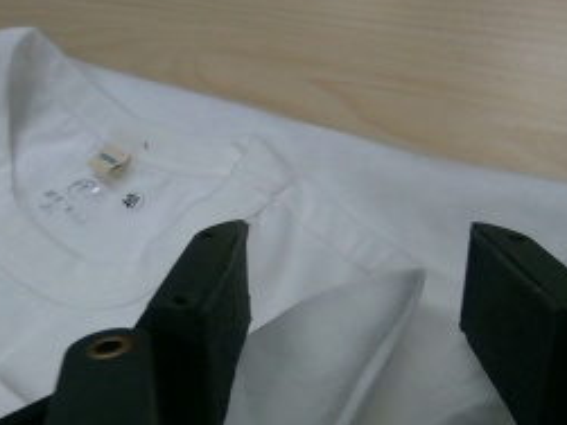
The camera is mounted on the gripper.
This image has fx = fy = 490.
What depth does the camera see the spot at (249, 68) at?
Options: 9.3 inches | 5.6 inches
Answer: 9.3 inches
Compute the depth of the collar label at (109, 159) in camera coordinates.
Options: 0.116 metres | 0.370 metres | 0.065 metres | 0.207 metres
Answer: 0.207 metres
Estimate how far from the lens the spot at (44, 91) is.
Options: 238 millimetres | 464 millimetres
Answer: 238 millimetres
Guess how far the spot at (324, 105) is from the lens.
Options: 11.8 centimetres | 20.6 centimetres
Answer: 20.6 centimetres
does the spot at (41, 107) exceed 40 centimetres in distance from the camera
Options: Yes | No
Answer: No
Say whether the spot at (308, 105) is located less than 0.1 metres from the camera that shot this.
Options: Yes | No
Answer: No
